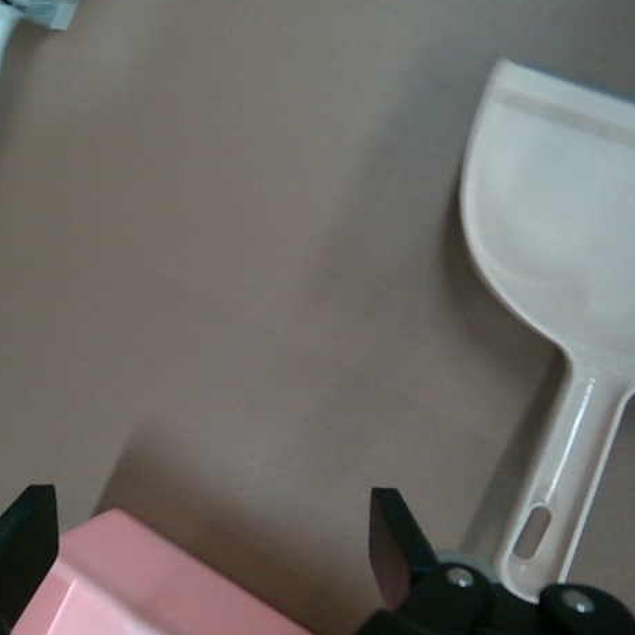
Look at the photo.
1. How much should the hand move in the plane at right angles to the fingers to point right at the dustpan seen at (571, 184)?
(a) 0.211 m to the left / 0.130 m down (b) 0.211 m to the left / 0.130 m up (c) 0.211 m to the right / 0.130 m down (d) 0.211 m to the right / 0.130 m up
(d) 0.211 m to the right / 0.130 m up
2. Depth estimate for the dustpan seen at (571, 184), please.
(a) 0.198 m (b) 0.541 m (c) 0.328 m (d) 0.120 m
(c) 0.328 m
